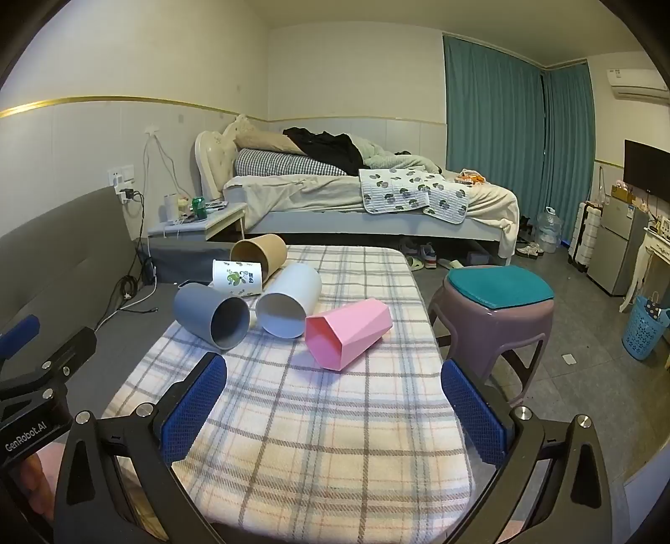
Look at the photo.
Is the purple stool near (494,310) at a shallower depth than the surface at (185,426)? Nope
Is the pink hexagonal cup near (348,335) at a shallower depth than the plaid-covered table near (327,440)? Nope
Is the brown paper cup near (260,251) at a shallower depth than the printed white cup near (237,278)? Nope
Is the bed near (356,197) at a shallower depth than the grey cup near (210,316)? Nope
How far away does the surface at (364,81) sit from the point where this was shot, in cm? About 226.5 centimeters
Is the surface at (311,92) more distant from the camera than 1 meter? Yep
